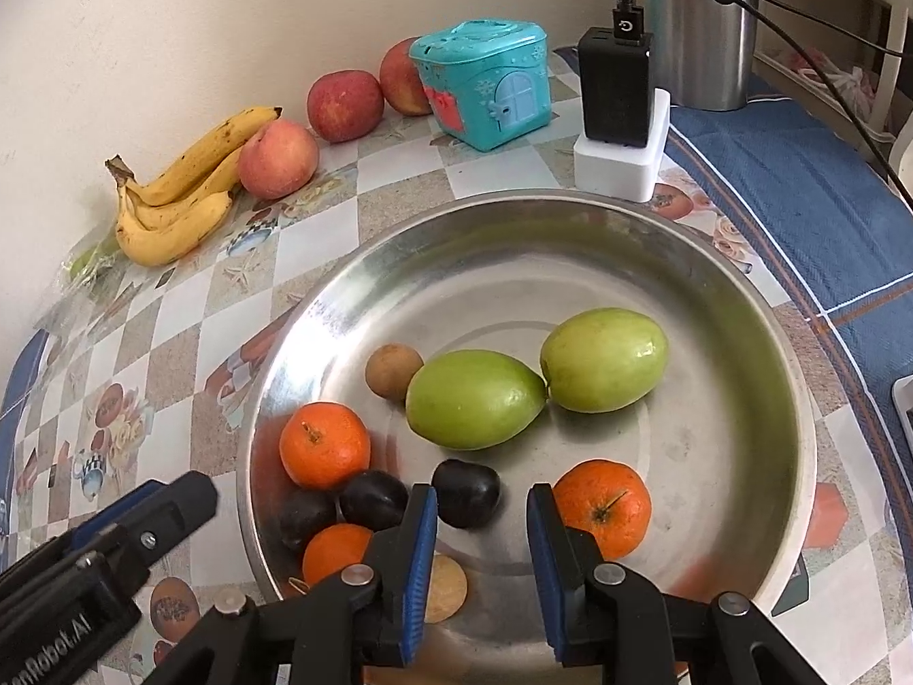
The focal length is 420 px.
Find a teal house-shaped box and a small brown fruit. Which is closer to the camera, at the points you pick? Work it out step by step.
Teal house-shaped box: at (487, 82), depth ≈ 21.6 cm
Small brown fruit: at (393, 371), depth ≈ 17.7 cm
Depths: 17.7 < 21.6
Closer: small brown fruit
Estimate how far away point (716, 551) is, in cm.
12.9
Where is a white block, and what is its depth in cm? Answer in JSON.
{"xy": [615, 169], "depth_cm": 20.7}
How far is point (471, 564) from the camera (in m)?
0.15
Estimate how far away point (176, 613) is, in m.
0.17
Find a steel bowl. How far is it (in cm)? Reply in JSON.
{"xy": [739, 290], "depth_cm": 14.5}
